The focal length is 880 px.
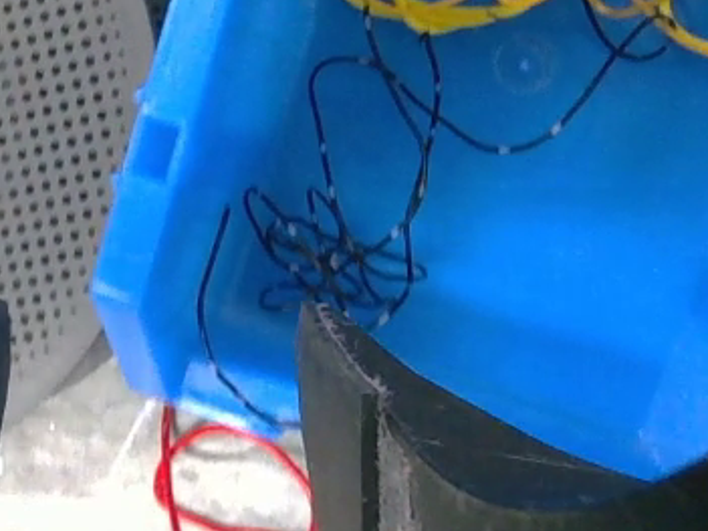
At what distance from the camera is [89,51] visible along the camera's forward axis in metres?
0.206

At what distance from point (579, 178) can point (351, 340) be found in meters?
0.164

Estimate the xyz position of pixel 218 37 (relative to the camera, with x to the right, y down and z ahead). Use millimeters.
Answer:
(-26, -43, 162)

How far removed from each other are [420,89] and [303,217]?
5.1 cm

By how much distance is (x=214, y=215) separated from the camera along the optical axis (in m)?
0.205

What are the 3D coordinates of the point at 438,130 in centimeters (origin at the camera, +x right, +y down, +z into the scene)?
(2.4, -4.1, 26.9)

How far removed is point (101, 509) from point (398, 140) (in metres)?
0.157

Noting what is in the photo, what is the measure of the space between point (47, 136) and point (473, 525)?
0.177 metres

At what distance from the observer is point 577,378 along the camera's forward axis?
0.276 meters

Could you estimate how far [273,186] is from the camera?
265 mm

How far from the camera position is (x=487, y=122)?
0.268m

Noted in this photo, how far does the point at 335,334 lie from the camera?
12.4 cm

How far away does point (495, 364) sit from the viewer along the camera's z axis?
27.7cm

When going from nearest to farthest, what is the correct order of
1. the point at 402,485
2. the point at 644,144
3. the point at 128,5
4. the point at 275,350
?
the point at 402,485
the point at 128,5
the point at 275,350
the point at 644,144

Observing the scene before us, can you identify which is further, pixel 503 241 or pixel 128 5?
pixel 503 241

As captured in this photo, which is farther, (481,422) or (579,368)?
(579,368)

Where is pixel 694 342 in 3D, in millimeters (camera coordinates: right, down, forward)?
(91, 20, 262)

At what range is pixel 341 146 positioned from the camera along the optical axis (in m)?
0.269

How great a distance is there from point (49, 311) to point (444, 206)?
0.122 m

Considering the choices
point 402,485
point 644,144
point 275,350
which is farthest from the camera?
point 644,144

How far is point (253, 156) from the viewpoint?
0.228 meters

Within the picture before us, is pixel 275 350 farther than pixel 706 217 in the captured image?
No

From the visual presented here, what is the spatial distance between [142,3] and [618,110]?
0.141 metres
